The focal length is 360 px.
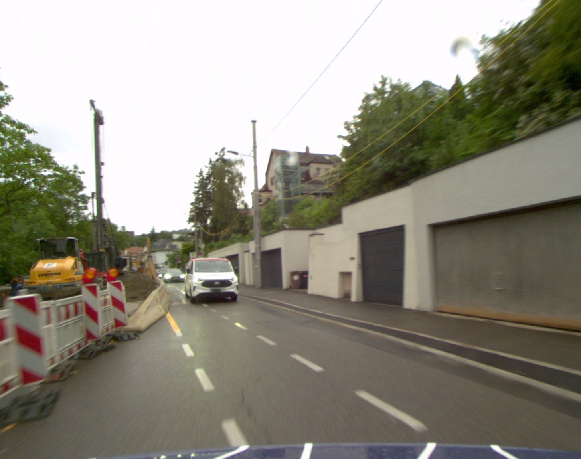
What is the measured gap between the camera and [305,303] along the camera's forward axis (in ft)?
44.5

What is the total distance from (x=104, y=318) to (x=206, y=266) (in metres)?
9.68

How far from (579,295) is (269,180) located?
53.1 m

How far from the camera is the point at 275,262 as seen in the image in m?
21.5

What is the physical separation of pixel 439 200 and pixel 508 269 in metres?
2.38

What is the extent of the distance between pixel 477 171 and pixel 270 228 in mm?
35408

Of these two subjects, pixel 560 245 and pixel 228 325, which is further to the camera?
pixel 228 325

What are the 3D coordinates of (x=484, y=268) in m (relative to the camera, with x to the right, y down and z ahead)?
(4.21, 0.83, 7.57)

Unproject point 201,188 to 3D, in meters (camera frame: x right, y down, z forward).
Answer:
(-15.12, -6.90, 64.75)

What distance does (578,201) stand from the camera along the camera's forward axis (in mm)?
5608

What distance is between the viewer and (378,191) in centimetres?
2419

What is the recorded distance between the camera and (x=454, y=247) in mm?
8429

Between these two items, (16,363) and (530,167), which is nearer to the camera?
(16,363)

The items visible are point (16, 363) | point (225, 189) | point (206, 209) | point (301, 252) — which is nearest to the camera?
point (16, 363)

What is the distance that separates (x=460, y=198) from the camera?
26.4ft

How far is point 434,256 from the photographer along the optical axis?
29.6 ft

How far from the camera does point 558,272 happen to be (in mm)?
5997

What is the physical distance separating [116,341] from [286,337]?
141 inches

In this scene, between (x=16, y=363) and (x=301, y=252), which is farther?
(x=301, y=252)

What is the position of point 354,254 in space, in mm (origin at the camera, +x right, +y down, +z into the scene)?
(2306, 916, 12736)

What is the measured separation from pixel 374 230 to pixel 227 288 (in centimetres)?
680

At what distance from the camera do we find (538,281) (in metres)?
6.35

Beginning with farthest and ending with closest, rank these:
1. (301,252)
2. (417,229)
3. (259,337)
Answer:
(301,252), (417,229), (259,337)
